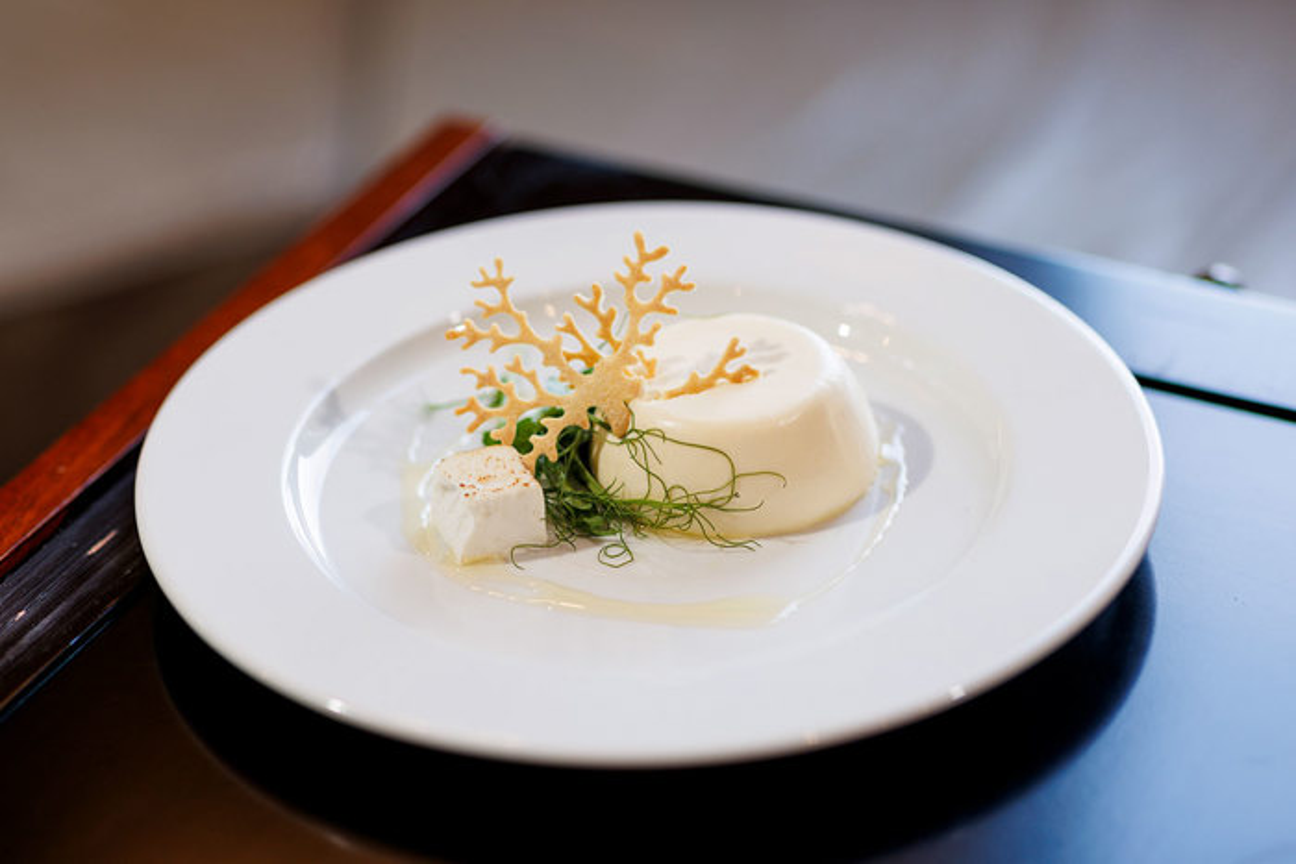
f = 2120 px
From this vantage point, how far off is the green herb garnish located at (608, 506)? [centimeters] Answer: 56.3 cm
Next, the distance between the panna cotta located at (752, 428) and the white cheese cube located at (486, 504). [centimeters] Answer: 7.6 cm
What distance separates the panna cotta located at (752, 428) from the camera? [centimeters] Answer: 56.1 cm
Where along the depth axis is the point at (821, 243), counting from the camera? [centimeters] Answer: 65.9 cm
